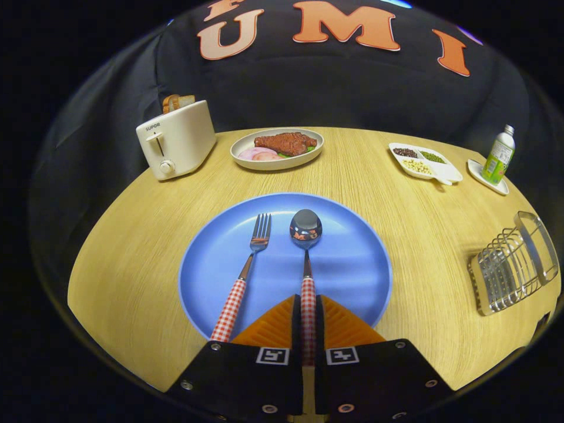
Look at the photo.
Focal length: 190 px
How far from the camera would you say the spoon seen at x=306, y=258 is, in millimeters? 179 mm.
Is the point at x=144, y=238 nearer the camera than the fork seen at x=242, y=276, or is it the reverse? The fork seen at x=242, y=276 is closer to the camera.
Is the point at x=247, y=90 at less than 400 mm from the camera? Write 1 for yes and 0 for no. 0
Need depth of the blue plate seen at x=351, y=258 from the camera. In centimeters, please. The depth is 18.1 cm.
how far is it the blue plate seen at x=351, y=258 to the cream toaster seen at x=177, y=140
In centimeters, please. roughly 37.7 cm
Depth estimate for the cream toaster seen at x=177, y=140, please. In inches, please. Close to 12.3 in.
